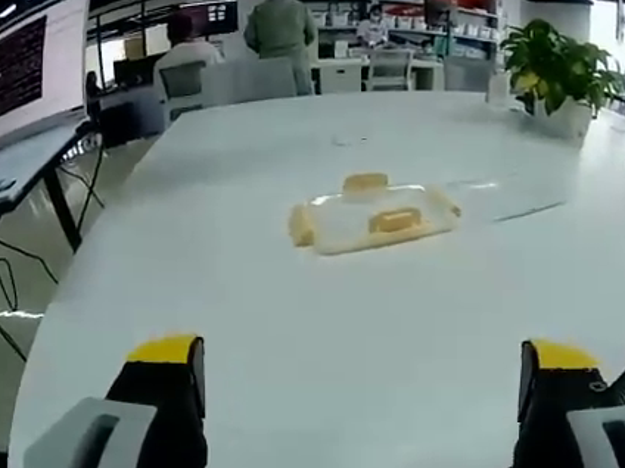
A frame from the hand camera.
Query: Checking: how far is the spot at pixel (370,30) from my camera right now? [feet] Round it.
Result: approx. 13 ft
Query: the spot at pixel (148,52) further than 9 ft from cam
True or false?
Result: true
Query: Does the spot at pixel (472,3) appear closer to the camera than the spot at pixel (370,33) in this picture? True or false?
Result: false
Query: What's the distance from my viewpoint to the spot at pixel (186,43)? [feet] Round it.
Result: approx. 6 ft
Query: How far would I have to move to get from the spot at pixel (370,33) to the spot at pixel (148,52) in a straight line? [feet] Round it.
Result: approx. 14 ft
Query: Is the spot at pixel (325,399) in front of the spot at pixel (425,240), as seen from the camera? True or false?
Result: true
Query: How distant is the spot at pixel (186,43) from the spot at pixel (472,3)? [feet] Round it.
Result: approx. 21 ft
